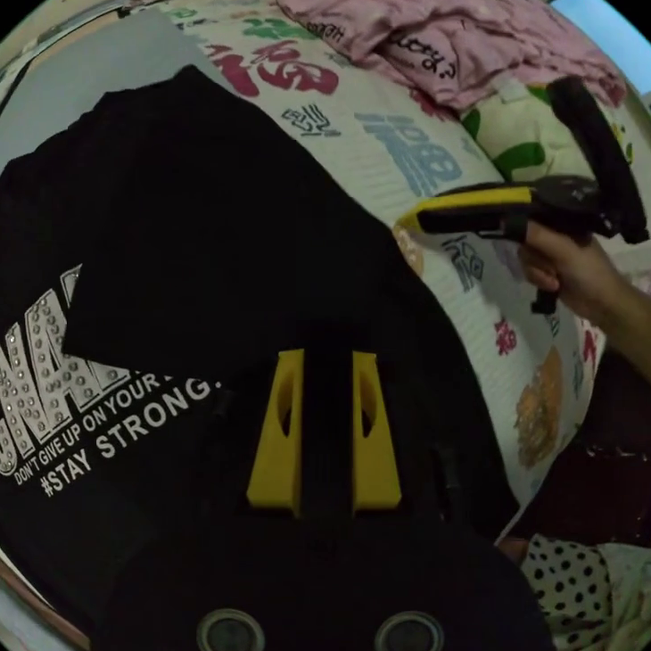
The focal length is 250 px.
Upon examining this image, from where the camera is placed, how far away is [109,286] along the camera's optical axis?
146 millimetres

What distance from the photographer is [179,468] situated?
0.464 ft

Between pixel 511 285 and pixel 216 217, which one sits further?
pixel 511 285

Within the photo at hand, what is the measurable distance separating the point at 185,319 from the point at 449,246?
27.2 cm

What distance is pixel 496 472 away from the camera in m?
0.236

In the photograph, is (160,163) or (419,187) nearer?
(160,163)

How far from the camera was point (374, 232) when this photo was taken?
0.738 feet

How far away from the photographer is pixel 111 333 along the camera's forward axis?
14.2 centimetres

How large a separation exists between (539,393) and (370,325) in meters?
0.315

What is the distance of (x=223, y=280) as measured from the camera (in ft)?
0.572

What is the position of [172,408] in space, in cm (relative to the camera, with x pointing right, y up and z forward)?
(-10.6, -5.5, 14.8)

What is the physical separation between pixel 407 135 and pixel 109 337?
1.321 ft

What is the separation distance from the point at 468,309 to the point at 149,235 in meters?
0.313

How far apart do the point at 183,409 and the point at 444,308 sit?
9.84 inches

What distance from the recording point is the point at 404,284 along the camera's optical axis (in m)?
0.225

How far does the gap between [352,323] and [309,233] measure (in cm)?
8.3

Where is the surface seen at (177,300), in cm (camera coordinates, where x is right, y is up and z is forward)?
(-10.6, 2.0, 16.1)

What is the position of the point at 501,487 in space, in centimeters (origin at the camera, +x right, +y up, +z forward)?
(23.6, -21.0, 23.7)

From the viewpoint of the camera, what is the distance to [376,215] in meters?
0.231

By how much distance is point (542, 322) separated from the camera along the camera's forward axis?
30.9 cm

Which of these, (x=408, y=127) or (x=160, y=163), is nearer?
(x=160, y=163)
